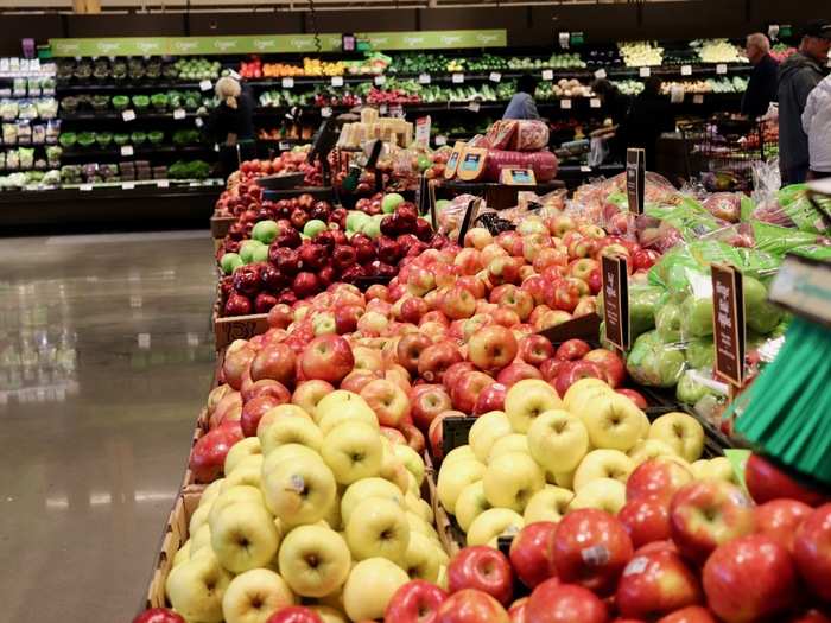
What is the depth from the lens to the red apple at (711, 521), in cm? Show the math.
Edge pixels: (673, 539), (744, 493)
Real span across the line of sight ≈ 9.6 cm
Span in pixels = √((744 − 673)² + (539 − 493)²) = 85 px
Focal length ≈ 960 px
Distance from the camera = focal length × real span / span in pixels = 960 × 9.6 / 85 = 108.4 cm
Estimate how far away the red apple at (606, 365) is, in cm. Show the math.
Edge pixels: (588, 351), (621, 384)
Real span across the line of sight ≈ 12.1 cm
Span in pixels = √((621 − 588)² + (384 − 351)²) = 47 px
Distance from the camera = focal length × real span / span in pixels = 960 × 12.1 / 47 = 247.1 cm
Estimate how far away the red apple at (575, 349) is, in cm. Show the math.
Edge pixels: (557, 349), (590, 349)
Real span across the line of sight ≈ 9.3 cm
Span in pixels = 590 − 557 = 33 px
Distance from the camera = focal length × real span / span in pixels = 960 × 9.3 / 33 = 270.5 cm
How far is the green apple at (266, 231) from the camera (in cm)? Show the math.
Edge pixels: (251, 231), (279, 231)
Real span across the line of sight ≈ 15.3 cm
Span in pixels = 279 − 251 = 28 px
Distance from the camera = focal length × real span / span in pixels = 960 × 15.3 / 28 = 524.6 cm
